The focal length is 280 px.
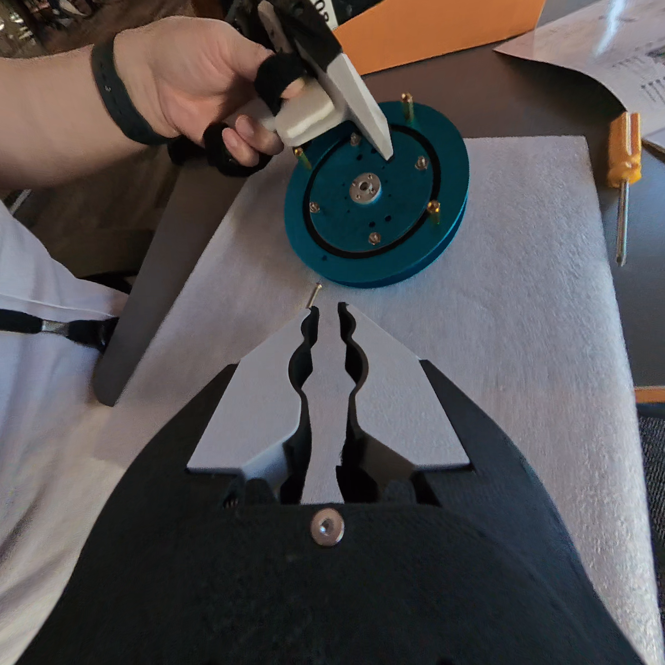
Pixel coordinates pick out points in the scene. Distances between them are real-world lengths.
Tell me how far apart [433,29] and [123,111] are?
327 millimetres

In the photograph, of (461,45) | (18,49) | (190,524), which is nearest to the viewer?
(190,524)

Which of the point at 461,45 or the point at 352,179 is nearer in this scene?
the point at 352,179

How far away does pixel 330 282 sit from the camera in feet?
0.648

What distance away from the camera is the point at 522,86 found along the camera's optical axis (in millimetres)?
271

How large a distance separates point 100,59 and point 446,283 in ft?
0.987

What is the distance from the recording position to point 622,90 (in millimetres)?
221

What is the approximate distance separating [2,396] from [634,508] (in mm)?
326

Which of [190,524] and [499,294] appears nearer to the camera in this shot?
[190,524]

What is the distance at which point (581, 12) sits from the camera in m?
0.303

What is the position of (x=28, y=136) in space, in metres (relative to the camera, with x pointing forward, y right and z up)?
(0.249, -0.271, 0.175)

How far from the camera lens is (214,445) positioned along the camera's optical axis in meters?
0.068

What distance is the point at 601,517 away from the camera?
4.57 inches

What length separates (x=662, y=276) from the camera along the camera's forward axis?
6.36 inches

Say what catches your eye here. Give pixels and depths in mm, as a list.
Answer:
- dark table [504, 104]: 262 mm
- grey felt mat [504, 324]: 161 mm
- round blue metal wheel [376, 201]: 179 mm
- small loose screw [313, 295]: 194 mm
- yellow-handled screwdriver [624, 173]: 186 mm

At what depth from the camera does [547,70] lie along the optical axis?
0.903 feet

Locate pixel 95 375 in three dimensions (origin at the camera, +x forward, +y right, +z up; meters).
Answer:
(0.199, -0.168, -0.030)

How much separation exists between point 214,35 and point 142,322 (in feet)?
0.642
